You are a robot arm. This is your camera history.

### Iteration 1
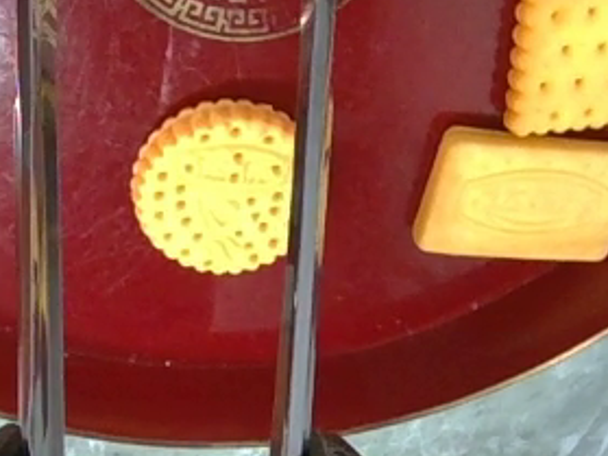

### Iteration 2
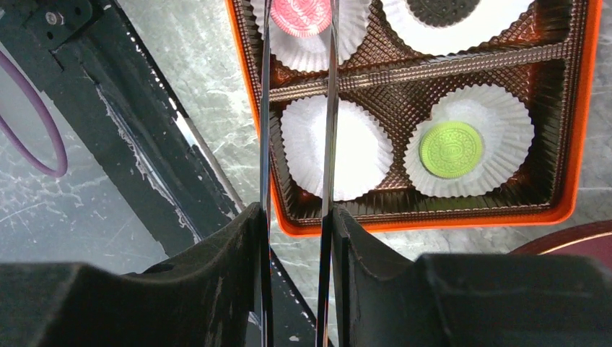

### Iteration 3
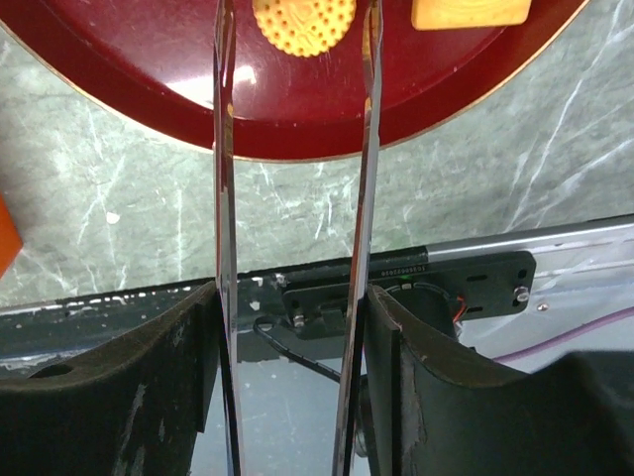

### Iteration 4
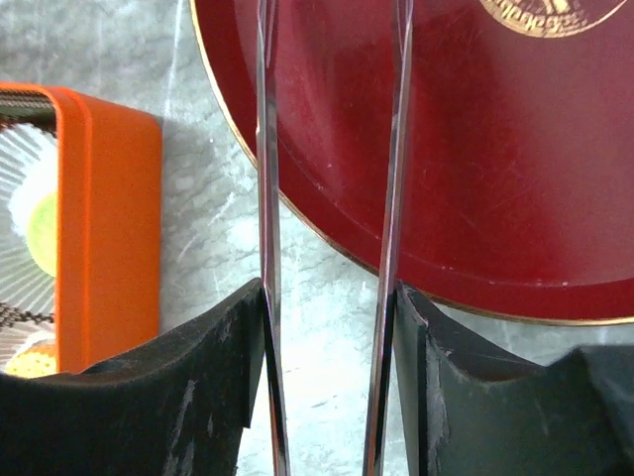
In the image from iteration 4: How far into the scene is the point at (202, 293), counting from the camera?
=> 0.223 m
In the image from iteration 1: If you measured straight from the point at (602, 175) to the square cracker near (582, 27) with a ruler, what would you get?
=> 0.044 m
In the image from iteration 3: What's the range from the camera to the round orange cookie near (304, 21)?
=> 0.205 m
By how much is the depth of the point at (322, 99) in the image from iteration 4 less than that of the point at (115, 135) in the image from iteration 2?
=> 0.114 m
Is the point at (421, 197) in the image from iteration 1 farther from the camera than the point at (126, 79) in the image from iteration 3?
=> Yep
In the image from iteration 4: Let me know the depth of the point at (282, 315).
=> 0.214 m
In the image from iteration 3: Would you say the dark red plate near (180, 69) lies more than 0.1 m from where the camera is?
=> Yep
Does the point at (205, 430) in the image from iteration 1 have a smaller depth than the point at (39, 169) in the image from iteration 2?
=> Yep
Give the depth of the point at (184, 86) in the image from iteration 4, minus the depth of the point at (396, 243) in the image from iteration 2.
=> -0.082 m
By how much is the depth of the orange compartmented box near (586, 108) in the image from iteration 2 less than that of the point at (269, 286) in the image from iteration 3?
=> 0.180 m
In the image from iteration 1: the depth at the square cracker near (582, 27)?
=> 0.232 m
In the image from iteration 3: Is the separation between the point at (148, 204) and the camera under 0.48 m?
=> Yep
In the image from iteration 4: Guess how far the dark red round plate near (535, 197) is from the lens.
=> 0.178 m
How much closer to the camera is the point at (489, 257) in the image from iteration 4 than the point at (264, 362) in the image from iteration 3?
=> 0.239 m
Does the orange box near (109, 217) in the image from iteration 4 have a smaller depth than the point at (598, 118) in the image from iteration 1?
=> Yep
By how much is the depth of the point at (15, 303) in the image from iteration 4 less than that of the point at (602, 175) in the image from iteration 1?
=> 0.045 m
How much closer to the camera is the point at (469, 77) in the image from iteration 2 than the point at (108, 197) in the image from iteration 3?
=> 0.069 m
